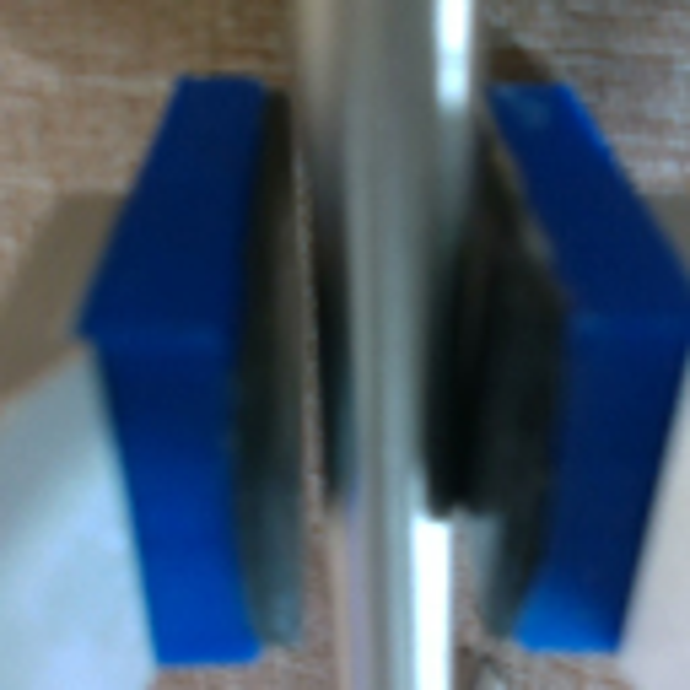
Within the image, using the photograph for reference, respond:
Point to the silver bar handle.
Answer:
(374, 137)

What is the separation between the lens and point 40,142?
0.106 meters

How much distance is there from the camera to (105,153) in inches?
4.13

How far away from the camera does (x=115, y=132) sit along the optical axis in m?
0.104
